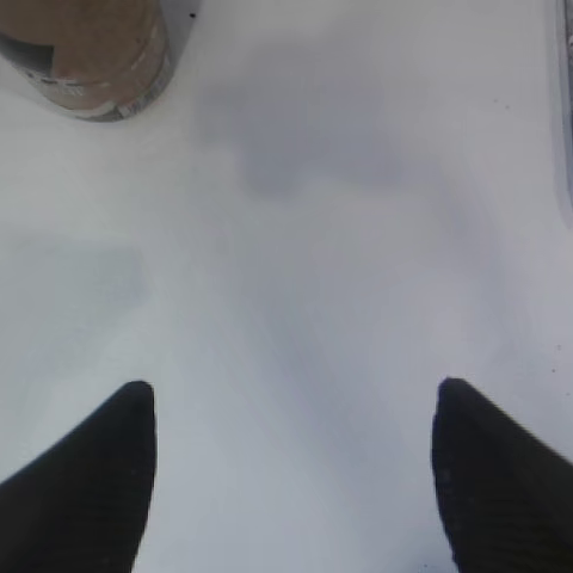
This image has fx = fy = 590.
> Q: Based on the wrist camera image, which vertical direction must the end effector shift to point directly at the bottle?
up
> How much do the fingers need to go left or right to get in line with the bottle?
6.2cm to the left
